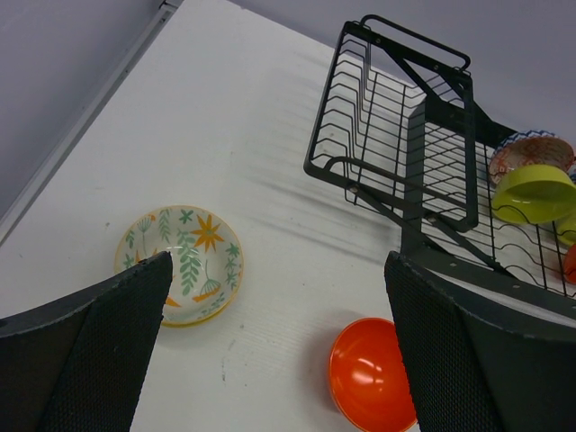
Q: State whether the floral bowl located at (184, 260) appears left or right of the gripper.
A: left
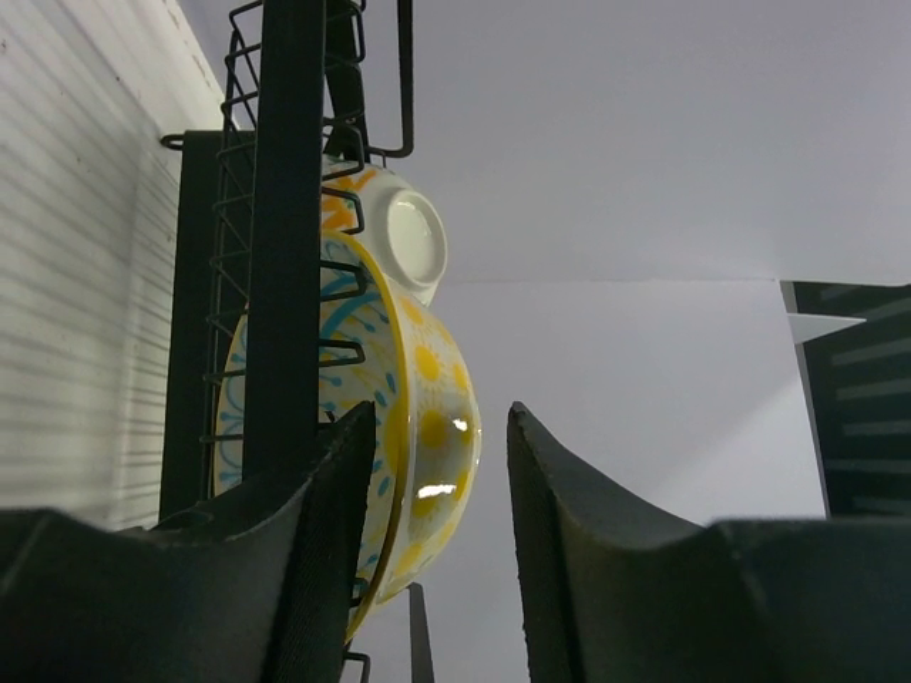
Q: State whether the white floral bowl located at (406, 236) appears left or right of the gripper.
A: left
